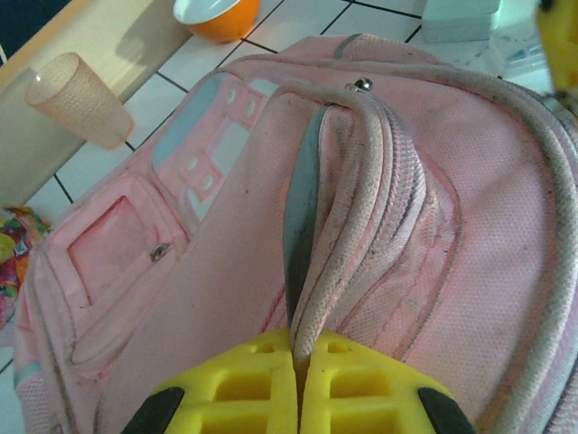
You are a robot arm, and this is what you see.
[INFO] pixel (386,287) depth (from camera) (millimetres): 87
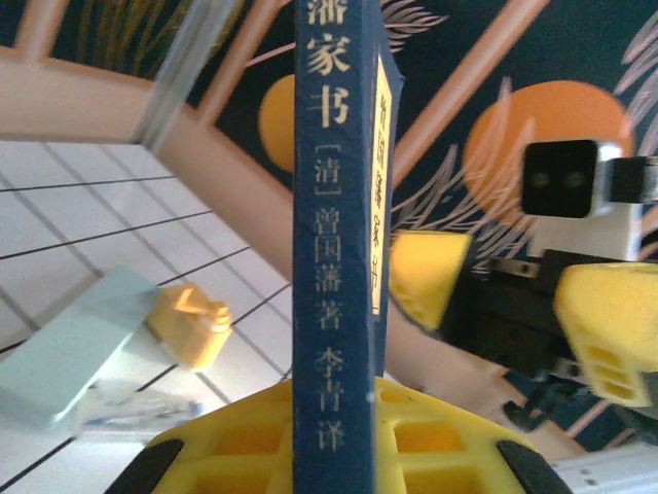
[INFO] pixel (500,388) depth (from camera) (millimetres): 707
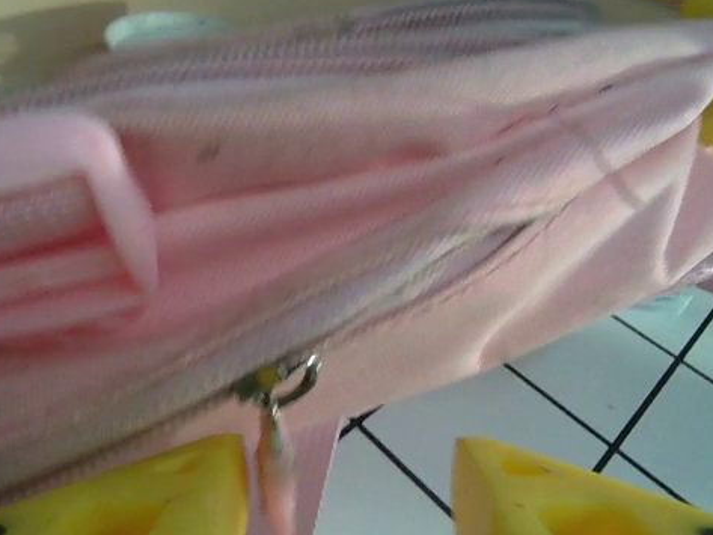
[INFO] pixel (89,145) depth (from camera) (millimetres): 80
